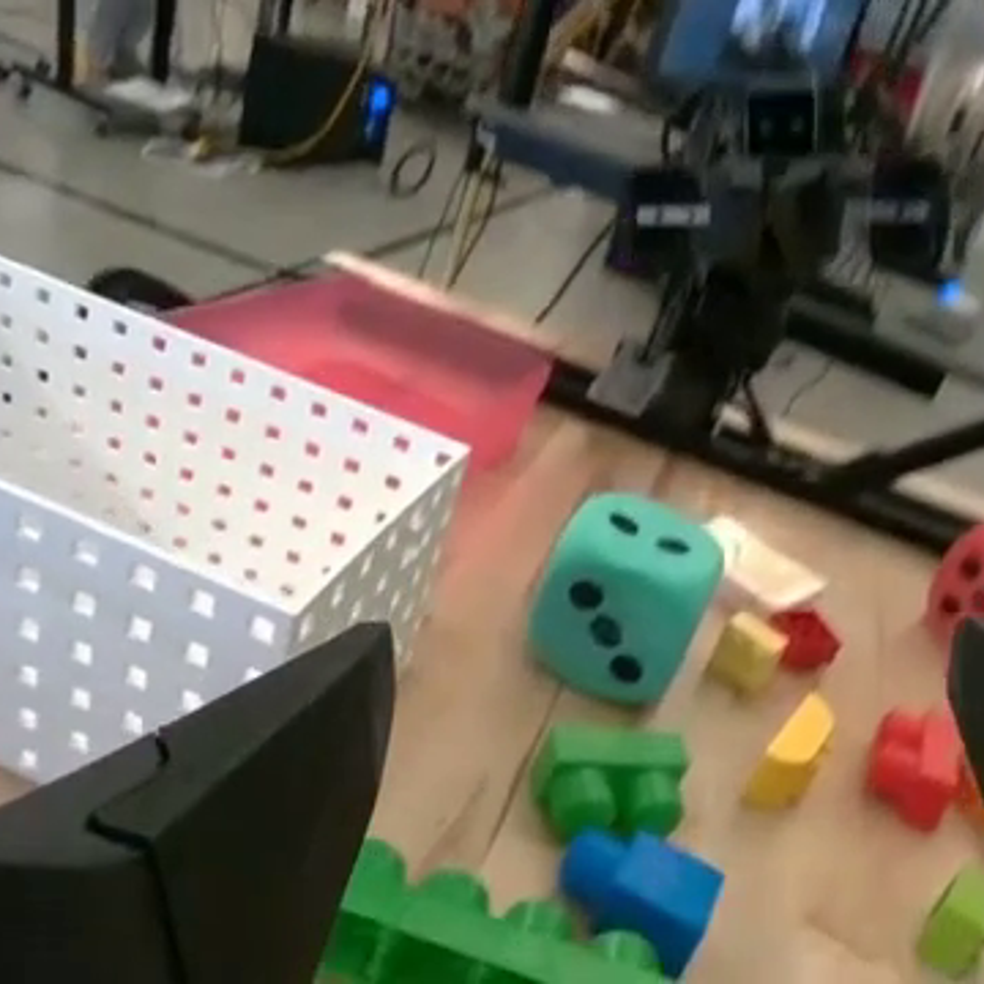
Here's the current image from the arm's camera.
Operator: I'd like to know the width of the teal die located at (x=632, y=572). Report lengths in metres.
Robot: 0.078
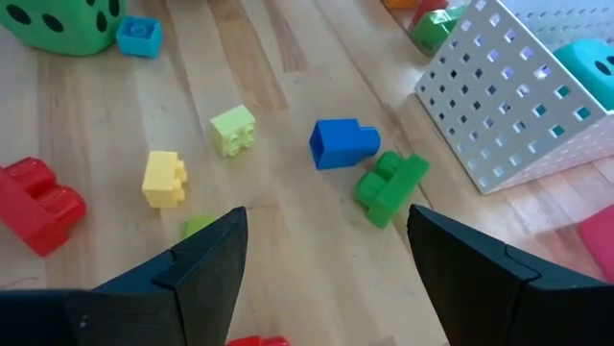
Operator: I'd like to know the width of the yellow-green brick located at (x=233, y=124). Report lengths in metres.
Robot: 0.039
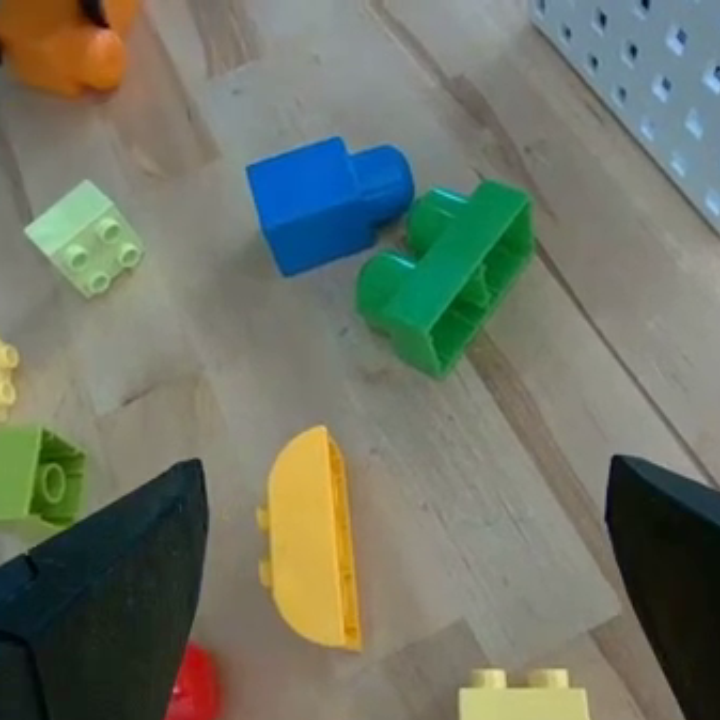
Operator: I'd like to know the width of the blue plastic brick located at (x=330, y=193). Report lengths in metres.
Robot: 0.058
